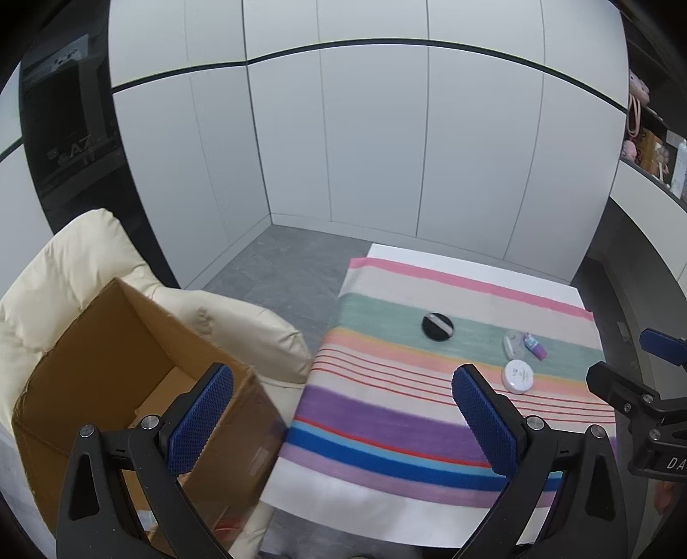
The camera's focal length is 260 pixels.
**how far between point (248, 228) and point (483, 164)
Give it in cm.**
~125.8 cm

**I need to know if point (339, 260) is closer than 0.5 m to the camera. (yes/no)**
no

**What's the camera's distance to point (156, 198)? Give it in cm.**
It's about 81.9 cm away.

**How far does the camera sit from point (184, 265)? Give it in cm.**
I'd estimate 106.5 cm.

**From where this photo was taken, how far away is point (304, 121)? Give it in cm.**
Estimated at 108.2 cm.

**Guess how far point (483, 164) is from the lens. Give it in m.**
Around 0.899 m.

